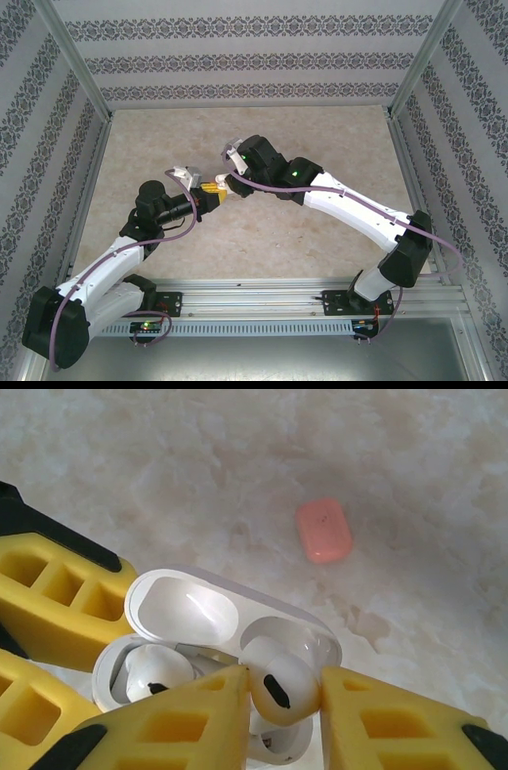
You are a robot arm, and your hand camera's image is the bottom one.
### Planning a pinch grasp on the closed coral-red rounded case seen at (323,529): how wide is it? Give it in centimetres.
About 4.5 centimetres.

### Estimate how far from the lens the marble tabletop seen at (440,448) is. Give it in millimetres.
About 389 millimetres.

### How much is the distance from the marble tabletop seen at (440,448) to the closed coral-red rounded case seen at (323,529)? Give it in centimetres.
About 15.6 centimetres.

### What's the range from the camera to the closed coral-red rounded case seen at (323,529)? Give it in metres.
About 0.346 metres.

